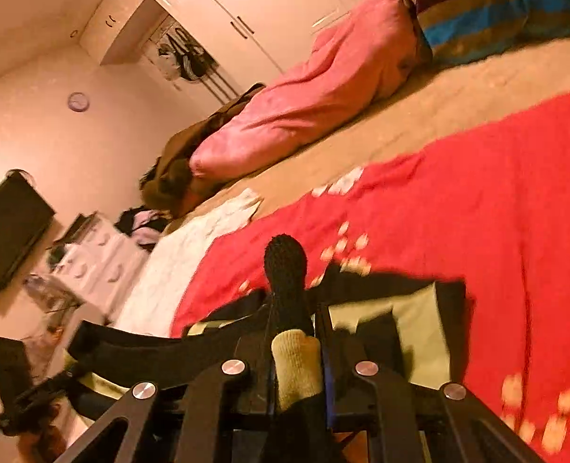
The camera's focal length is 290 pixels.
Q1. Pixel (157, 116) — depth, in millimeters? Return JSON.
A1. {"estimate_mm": 2779}

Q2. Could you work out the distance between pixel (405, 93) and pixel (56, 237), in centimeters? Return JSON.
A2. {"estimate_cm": 214.9}

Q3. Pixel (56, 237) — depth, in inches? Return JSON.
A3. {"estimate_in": 61.3}

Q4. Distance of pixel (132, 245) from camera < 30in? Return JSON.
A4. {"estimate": false}

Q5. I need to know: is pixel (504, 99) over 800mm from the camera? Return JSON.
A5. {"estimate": false}

